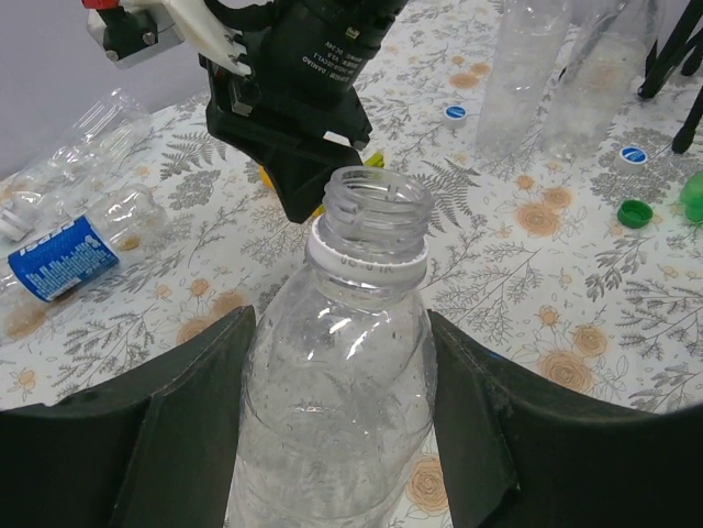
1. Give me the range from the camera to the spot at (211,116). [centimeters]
22.3 cm
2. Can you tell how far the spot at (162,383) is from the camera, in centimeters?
8.4 cm
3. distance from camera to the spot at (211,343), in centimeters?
10.9 cm
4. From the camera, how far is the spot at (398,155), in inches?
20.8 in
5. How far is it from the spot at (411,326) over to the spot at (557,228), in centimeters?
40.0 cm
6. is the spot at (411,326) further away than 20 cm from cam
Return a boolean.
false
